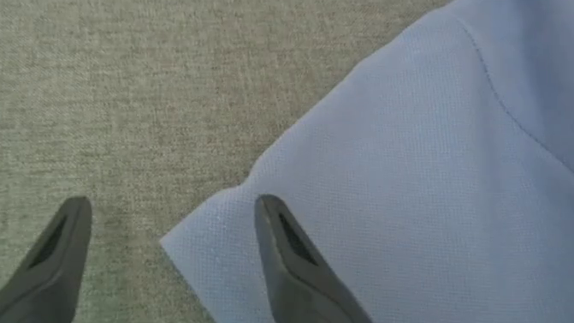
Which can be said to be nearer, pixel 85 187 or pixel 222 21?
pixel 85 187

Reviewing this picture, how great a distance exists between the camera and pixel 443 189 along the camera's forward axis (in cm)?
13.9

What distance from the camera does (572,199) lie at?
0.483 ft

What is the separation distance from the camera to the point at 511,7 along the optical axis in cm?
16.5

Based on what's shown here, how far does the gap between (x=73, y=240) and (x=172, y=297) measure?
44 mm

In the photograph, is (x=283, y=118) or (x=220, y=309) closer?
(x=220, y=309)

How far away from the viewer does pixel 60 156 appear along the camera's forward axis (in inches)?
4.61

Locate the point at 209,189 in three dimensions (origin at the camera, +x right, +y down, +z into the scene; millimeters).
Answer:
(-24, 9, 127)

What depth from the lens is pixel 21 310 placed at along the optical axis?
6.3 cm

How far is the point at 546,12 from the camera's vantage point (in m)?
0.157

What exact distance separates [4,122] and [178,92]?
0.184 ft

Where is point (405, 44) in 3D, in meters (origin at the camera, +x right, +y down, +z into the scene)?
(0.040, -0.041, 0.156)

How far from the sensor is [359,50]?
16.2cm

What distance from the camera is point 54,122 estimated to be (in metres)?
0.120

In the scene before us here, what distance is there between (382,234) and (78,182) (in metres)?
0.091

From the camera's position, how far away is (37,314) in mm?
66

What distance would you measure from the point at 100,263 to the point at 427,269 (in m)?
0.093

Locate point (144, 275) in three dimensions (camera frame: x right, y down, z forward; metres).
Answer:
(-0.040, 0.033, 0.115)

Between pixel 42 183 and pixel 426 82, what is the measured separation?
0.126 meters

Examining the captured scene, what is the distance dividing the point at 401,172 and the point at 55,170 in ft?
0.345
